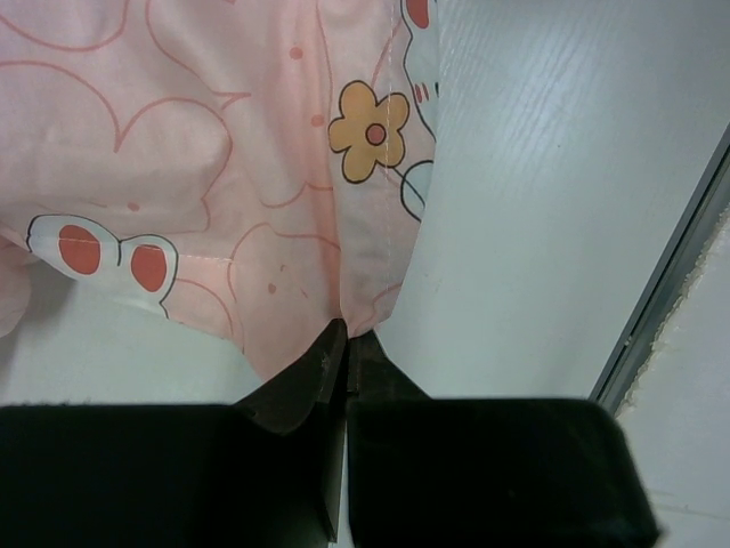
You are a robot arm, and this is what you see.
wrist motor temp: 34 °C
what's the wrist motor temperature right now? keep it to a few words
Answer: 34 °C
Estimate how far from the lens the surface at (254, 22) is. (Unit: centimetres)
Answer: ~13.0 centimeters
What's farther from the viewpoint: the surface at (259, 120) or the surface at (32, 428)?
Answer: The surface at (259, 120)
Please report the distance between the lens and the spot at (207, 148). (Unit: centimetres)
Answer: ~13.5 centimeters
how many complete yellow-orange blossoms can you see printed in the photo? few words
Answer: just one
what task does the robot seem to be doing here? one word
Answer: folding
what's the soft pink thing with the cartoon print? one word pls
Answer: fabric
